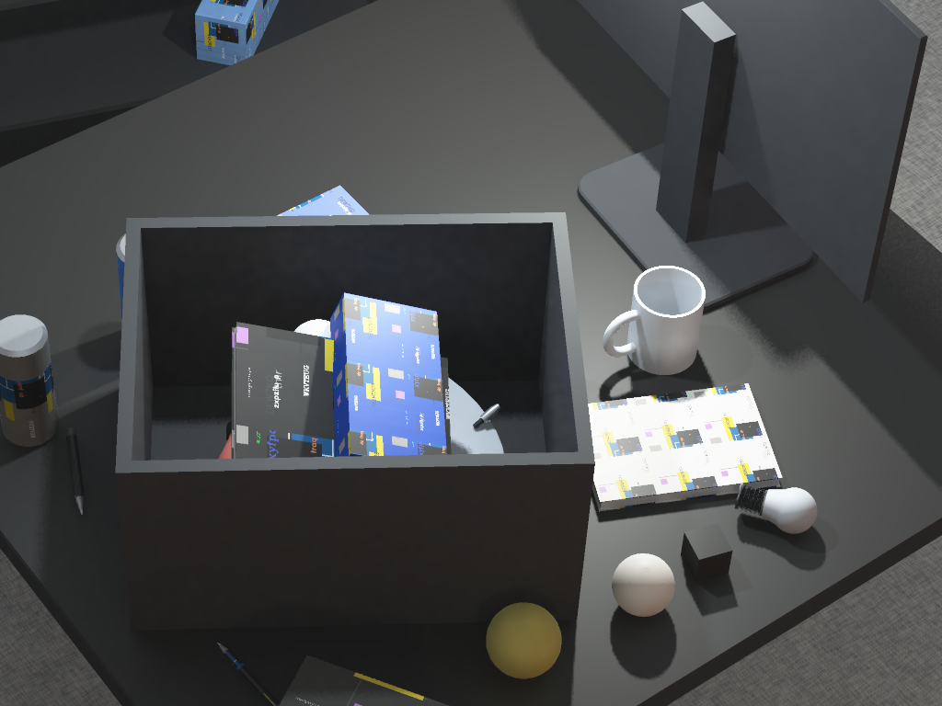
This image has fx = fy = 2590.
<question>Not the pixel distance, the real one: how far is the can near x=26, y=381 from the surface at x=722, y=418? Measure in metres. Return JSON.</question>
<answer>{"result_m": 0.66}</answer>
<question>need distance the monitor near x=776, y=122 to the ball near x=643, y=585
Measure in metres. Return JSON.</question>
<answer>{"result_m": 0.47}</answer>
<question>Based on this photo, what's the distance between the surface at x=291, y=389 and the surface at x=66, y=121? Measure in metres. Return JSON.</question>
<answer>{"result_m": 1.29}</answer>
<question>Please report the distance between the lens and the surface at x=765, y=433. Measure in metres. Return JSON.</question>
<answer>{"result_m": 2.48}</answer>
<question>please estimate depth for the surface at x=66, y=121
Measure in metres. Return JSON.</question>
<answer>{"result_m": 3.45}</answer>
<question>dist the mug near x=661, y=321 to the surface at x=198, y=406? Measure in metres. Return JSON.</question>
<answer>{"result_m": 0.45}</answer>
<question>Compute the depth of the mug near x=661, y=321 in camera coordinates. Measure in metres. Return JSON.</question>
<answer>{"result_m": 2.49}</answer>
